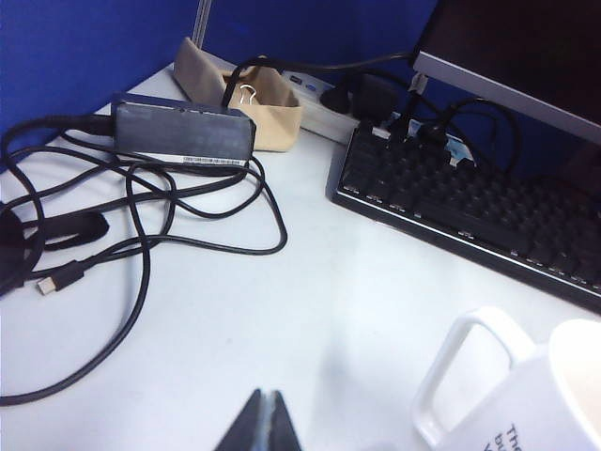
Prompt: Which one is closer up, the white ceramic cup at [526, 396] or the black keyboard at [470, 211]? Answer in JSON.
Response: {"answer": "white ceramic cup"}

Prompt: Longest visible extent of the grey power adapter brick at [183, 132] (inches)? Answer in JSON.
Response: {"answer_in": 4.4}

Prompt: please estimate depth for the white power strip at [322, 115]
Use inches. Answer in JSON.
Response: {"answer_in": 19.7}

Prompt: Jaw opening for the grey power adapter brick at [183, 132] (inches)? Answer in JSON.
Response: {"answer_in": 1.9}

